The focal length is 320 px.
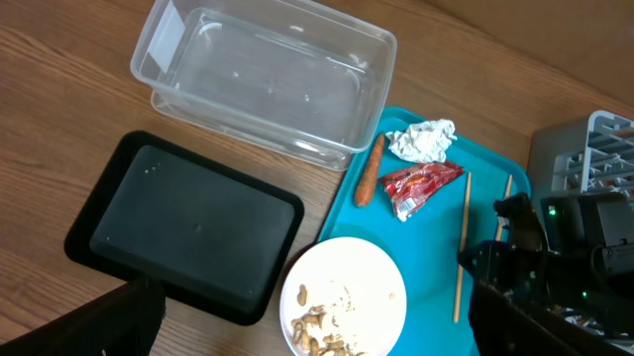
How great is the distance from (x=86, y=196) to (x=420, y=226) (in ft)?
1.62

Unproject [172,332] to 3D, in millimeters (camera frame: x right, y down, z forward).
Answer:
(-197, 208, 432)

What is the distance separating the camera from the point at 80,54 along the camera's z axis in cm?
48.0

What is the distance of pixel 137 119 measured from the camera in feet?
1.56

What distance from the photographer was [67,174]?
17.64 inches

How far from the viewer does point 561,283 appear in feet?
1.09

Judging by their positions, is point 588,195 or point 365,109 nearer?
point 588,195

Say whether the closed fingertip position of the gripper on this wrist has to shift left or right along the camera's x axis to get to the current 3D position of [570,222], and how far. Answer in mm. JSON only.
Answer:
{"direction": "right", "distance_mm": 257}

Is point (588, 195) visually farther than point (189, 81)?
No

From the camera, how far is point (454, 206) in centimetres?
52.8

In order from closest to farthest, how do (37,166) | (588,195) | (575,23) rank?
(588,195) < (37,166) < (575,23)

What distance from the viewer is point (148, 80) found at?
15.32 inches

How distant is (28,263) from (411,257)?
0.54 m

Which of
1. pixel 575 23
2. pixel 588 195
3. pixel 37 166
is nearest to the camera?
pixel 588 195

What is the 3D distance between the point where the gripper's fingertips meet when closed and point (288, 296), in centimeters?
37.5

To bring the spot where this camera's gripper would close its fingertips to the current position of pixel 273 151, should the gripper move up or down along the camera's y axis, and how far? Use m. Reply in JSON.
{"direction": "up", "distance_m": 0.077}

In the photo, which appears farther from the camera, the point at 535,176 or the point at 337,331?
the point at 535,176

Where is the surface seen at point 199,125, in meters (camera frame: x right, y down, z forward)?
(-0.180, -0.083, 0.487)

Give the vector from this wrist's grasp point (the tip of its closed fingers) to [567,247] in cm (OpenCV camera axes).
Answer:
(25.7, 3.7, 23.3)

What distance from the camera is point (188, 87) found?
49.1cm

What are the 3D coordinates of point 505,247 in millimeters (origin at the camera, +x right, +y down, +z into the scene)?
(240, 88, 410)

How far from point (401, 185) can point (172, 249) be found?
1.136 feet

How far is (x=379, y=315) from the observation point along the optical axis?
1.529 ft

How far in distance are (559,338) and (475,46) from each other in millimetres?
648

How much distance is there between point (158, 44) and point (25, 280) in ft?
1.17

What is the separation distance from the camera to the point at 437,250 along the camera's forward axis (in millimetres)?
511

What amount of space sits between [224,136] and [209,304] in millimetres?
243
